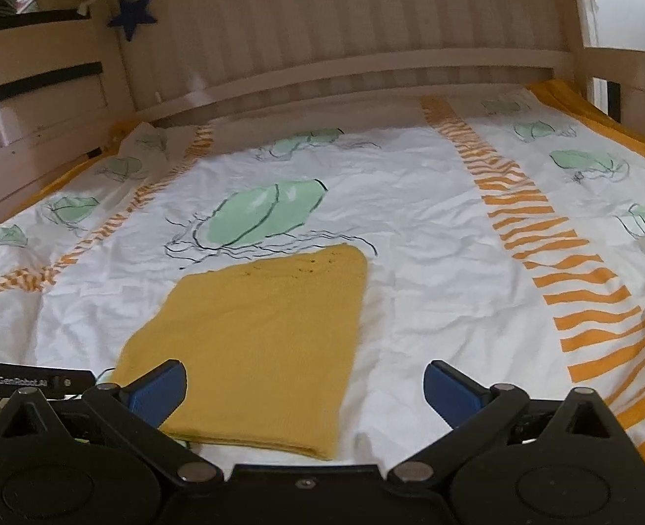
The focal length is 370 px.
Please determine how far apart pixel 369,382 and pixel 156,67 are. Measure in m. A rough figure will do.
1.54
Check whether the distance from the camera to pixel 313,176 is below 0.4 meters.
no
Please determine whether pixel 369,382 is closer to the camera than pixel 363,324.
yes
